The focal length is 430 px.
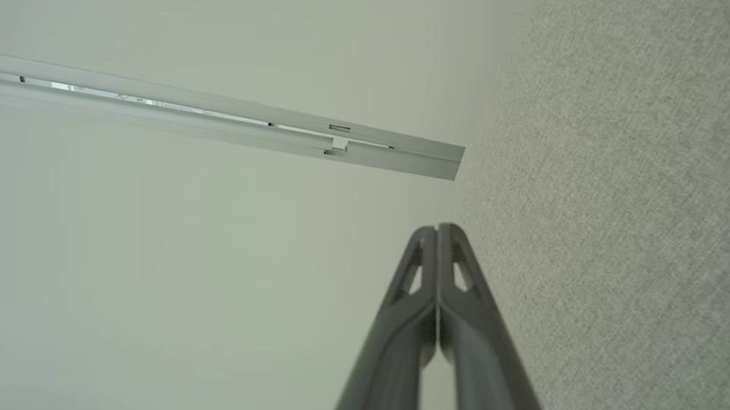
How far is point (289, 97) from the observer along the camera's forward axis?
0.717 m

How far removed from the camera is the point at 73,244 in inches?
34.03

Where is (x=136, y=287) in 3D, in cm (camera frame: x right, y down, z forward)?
(-45.7, 16.8, 92.6)

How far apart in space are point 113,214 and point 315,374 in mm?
594

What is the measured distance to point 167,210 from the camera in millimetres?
829

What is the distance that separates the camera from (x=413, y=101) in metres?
0.717

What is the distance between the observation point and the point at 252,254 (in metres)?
0.892

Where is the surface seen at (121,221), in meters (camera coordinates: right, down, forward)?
(-0.441, 0.031, 0.841)

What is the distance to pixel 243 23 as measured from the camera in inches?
25.80

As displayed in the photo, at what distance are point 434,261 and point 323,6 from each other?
24.91 inches

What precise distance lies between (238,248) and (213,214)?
89 millimetres

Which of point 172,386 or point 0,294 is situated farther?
point 172,386

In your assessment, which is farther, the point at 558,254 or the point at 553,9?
the point at 553,9

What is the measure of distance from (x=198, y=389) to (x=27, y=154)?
2.175 ft

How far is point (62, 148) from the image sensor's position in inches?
29.96

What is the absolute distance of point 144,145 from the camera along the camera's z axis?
76.0 centimetres

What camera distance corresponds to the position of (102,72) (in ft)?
2.277

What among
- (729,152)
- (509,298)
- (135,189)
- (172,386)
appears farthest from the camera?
(172,386)

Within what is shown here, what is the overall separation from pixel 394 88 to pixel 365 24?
0.355ft

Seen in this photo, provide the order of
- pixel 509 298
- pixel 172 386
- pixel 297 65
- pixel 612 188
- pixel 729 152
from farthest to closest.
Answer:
pixel 172 386, pixel 297 65, pixel 509 298, pixel 612 188, pixel 729 152

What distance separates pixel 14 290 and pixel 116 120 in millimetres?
468

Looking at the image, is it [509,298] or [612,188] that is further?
[509,298]

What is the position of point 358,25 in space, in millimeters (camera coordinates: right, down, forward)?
(-8, -271, 652)
